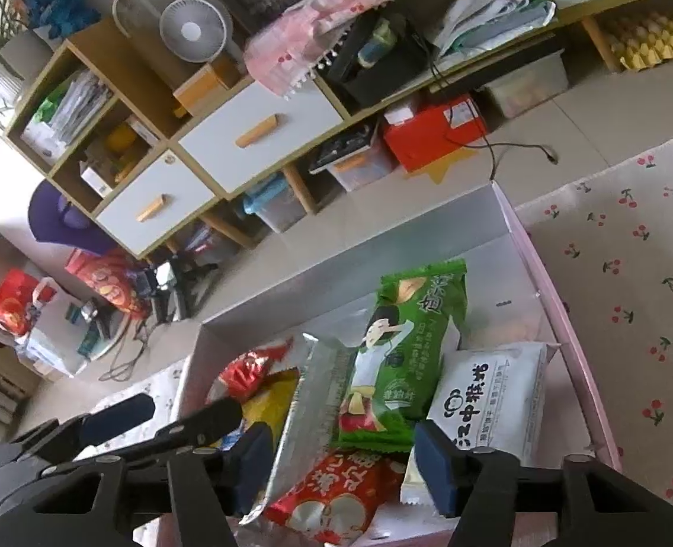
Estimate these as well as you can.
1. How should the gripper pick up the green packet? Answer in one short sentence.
Grip it gently across its sides so the wrapper doesn't tear or its contents get crushed.
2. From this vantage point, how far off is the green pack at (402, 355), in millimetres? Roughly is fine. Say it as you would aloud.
Two hundred eight millimetres
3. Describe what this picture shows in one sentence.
A gripper is held over an open box of colourful wrapped packets, with a low cabinet, a fan and household clutter in the background.
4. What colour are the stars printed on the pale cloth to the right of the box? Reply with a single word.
Cherries
